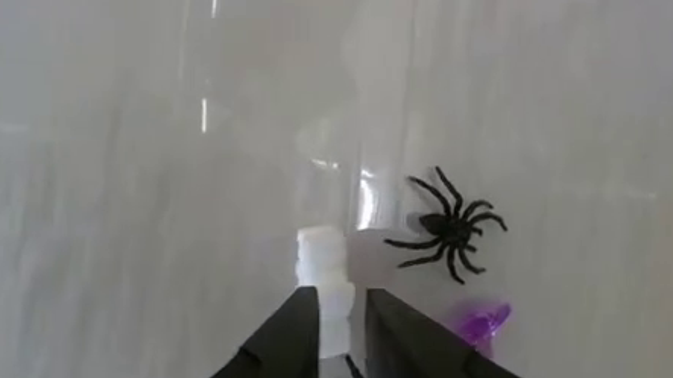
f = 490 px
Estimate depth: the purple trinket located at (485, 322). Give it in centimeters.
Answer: 14.4 cm.
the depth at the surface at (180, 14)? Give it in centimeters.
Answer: 12.8 cm.
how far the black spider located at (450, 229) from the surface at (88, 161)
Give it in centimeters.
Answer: 9.9 cm.
